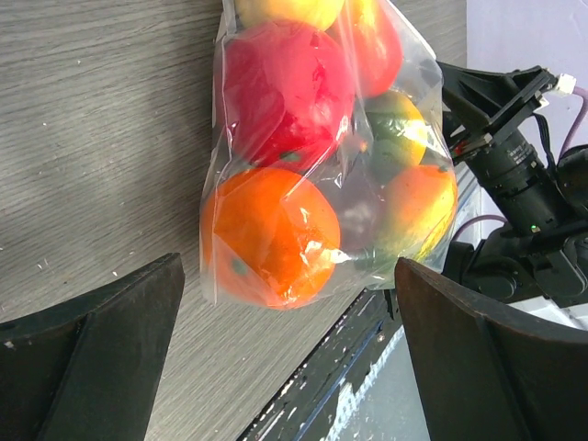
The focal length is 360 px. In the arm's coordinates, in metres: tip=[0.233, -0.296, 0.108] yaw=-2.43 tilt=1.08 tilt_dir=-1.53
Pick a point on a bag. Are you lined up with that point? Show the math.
Bag: pixel (329, 184)
Where the gripper would land if it went straight down: (234, 251)
Offset right in the image ≈ 0.056 m
Offset up in the image ≈ 0.032 m
Image right, in the arm's axes = (cos(yaw), sin(yaw)) = (cos(-2.43), sin(-2.43)) = (-0.757, -0.653)
Image up, in the arm's axes = (-sin(yaw), cos(yaw)) = (0.653, -0.757)
Move = offset right × image right + offset up × image up = 0.056 × (-0.757, -0.653) + 0.032 × (0.653, -0.757) = (-0.021, -0.061) m
Target = tip + move = (0.233, -0.296) + (-0.021, -0.061) = (0.212, -0.357) m
Length of the move = √((-0.021)² + (-0.061)²) = 0.065 m
Lined up (within 0.02 m)? 0.065 ≥ 0.02, so no
